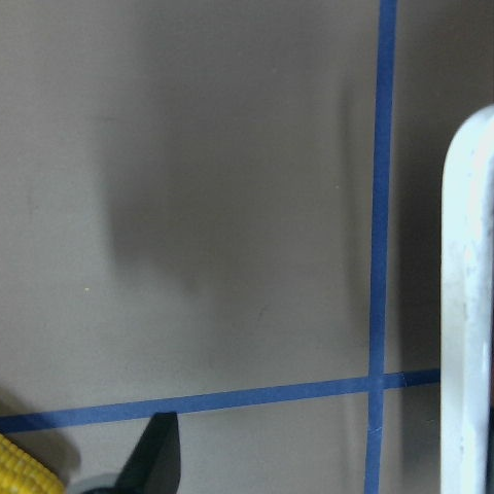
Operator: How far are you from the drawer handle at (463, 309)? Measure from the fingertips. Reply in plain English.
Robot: The straight-line distance between the gripper tips and the drawer handle at (463, 309) is 0.061 meters.
